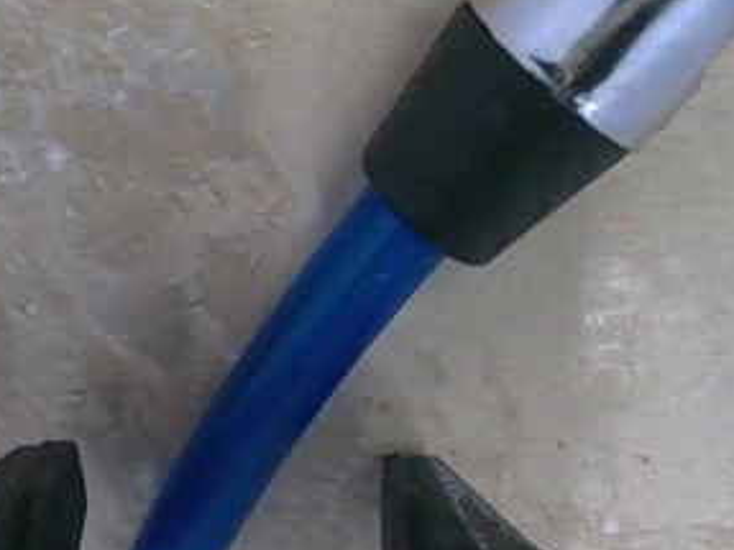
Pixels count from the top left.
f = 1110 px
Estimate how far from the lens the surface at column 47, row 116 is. It's 138 millimeters away.
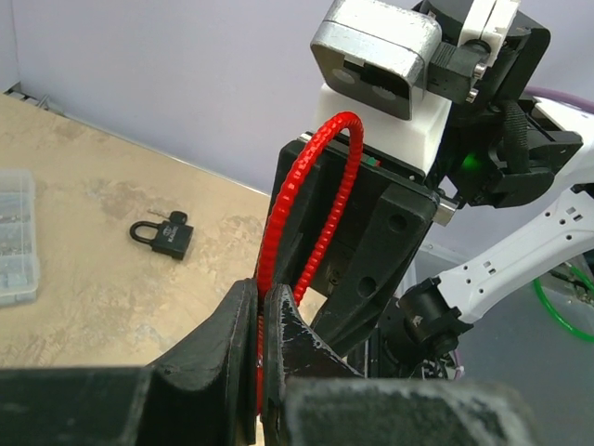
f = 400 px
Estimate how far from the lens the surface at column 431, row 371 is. It's 601 millimeters away.
